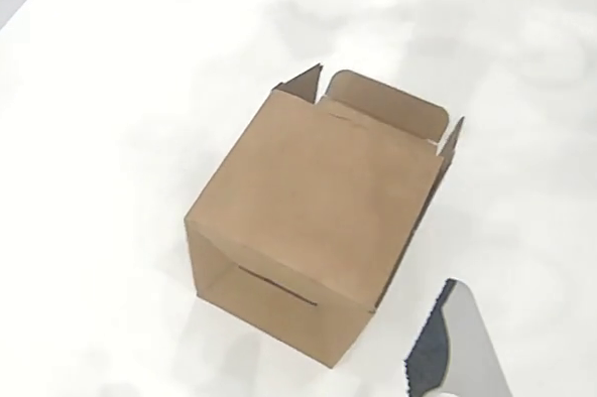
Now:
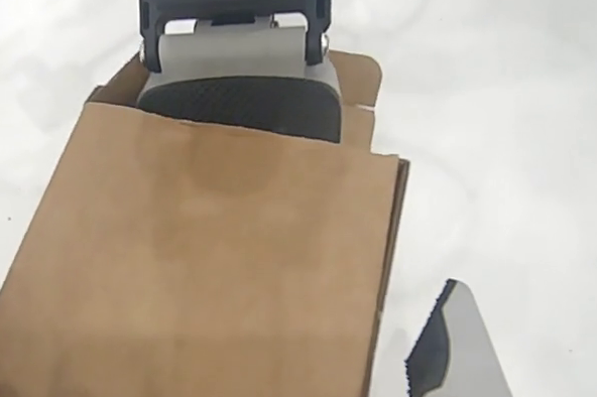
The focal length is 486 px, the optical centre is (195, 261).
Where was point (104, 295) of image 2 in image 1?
[281, 219]
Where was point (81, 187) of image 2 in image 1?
[280, 160]
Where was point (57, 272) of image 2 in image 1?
[258, 200]
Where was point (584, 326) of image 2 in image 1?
[562, 373]
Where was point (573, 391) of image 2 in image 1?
out of view
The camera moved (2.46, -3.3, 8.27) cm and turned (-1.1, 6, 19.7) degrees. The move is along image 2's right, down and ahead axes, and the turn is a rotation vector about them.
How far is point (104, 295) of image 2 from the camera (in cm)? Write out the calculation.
Same point in image 1: (281, 219)
Lens distortion: small
Corrected for the turn = (281, 219) rotated by (1.1, -6, -19.7) degrees = (210, 193)
Disparity in x = 210 − 104 = 106 px
Pixels from centre = 210 − 195 = 15 px
Depth = (focal length × move right − pixels from centre × move ahead) / disparity = (486 × 2.46 − 15 × 8.27) / 106 = (1195.56 − 124.05) / 106 = 1071.51 / 106 = 10.1 cm
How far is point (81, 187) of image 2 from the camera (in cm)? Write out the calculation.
Same point in image 1: (280, 160)
Lens distortion: small
Corrected for the turn = (280, 160) rotated by (1.1, -6, -19.7) degrees = (189, 137)
Disparity in x = 189 − 81 = 108 px
Pixels from centre = 189 − 195 = -6 px
Depth = (focal length × move right − pixels from centre × move ahead) / disparity = (486 × 2.46 − (-6) × 8.27) / 108 = (1195.56 − (-49.62)) / 108 = 1245.18 / 108 = 11.5 cm
